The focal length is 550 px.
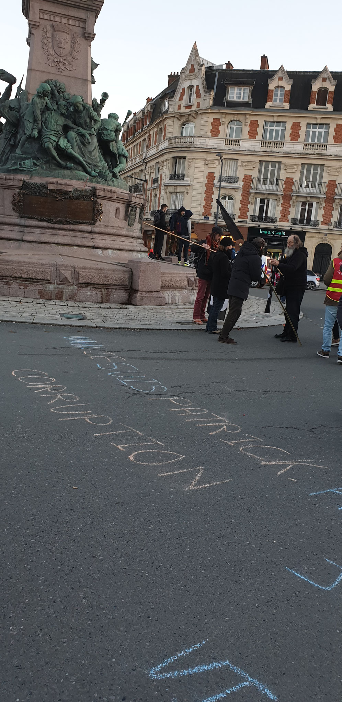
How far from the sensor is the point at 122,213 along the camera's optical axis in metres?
15.1

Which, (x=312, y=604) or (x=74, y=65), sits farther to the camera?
(x=74, y=65)

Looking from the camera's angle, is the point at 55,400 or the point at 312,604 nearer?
the point at 312,604

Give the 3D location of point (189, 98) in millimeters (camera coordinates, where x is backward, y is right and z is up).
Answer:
(-52281, 1778, 23993)

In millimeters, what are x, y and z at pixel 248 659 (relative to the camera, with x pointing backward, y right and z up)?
(-2057, 291, -1156)

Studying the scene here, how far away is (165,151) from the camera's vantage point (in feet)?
176

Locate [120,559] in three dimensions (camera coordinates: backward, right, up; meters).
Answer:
(-2.64, -0.24, -1.00)

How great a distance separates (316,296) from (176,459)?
930 inches

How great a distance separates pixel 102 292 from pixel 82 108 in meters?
5.83

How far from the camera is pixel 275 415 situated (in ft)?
17.6

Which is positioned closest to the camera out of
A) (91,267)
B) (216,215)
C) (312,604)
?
(312,604)

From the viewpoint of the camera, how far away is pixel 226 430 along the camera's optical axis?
476cm

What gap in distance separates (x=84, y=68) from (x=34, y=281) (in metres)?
7.44

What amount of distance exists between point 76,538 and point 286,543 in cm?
111

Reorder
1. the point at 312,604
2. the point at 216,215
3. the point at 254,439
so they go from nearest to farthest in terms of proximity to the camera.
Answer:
the point at 312,604, the point at 254,439, the point at 216,215

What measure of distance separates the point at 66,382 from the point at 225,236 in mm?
5179

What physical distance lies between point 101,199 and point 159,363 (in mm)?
8379

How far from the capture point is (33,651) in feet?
6.64

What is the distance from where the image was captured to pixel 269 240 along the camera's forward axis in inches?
1971

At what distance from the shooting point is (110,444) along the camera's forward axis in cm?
417

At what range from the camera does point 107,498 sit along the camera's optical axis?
3262 mm

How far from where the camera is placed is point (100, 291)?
12430 mm

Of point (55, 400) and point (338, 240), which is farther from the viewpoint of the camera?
point (338, 240)
